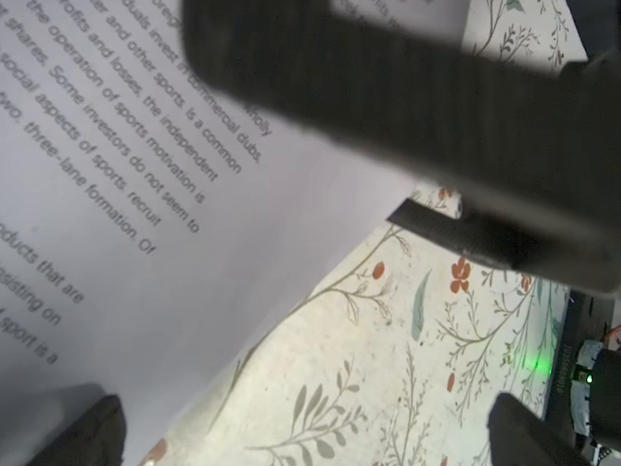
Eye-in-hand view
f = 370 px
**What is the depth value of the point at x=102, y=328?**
9.7 cm.

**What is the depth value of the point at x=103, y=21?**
9.4 cm.

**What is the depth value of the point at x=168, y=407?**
10.9 cm.

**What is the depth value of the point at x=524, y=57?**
24.6 cm.

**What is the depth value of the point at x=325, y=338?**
14.4 cm.

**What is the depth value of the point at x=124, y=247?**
9.9 cm.

